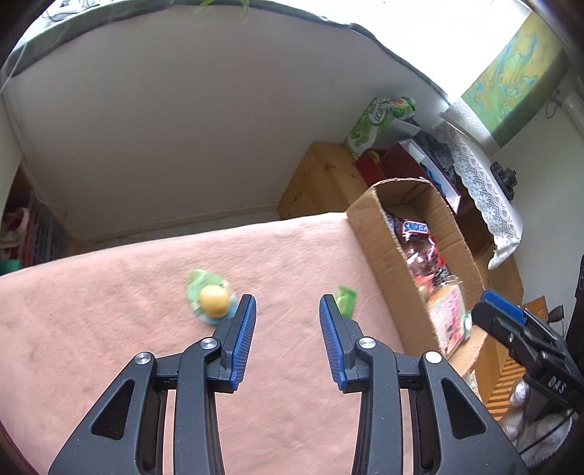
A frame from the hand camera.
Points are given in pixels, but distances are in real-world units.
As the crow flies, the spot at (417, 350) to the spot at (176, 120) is 68.6 cm.
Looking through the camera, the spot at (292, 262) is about 23.4 cm away.
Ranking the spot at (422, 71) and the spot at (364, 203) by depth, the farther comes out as the spot at (422, 71).
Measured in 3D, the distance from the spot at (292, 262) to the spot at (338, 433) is 19.5 cm.
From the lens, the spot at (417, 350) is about 20.9 cm away.
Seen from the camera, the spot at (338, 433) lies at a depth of 16.5 cm.
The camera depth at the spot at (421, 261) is 27.4 cm.
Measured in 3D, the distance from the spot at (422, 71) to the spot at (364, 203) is 75.6 cm.
